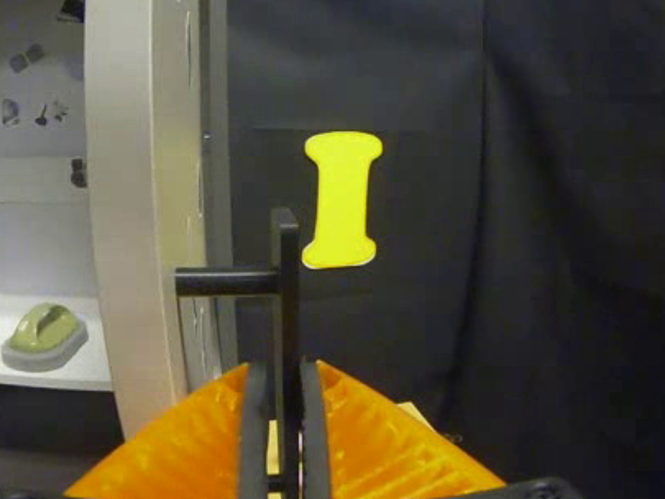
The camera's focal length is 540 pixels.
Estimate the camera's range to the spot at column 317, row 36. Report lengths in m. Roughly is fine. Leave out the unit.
0.94
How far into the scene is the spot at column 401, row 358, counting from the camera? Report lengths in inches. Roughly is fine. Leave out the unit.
48
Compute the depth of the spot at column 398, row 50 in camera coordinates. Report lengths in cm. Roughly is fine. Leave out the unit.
101
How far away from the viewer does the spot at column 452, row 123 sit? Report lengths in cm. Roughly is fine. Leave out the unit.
110
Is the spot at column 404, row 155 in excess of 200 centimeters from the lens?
No
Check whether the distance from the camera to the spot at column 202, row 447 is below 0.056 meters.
No
